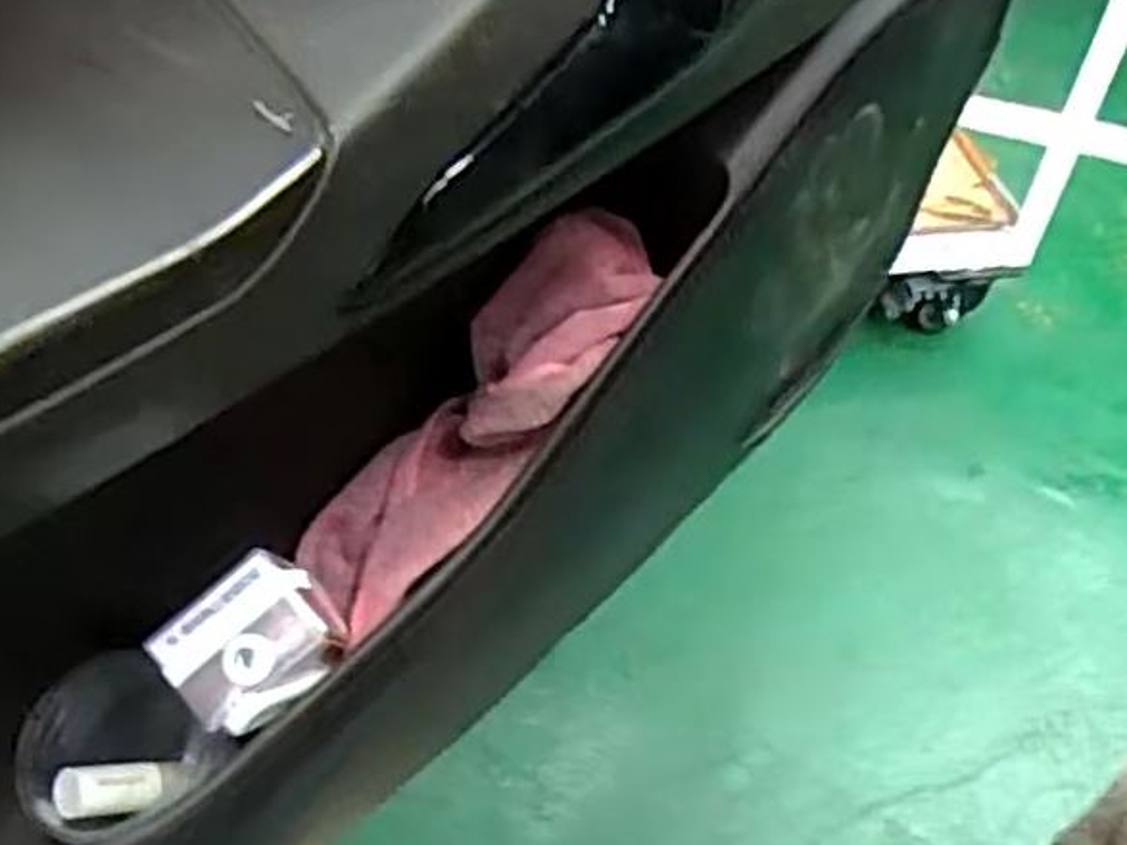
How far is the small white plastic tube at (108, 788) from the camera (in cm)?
40.3
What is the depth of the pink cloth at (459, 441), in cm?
44.9
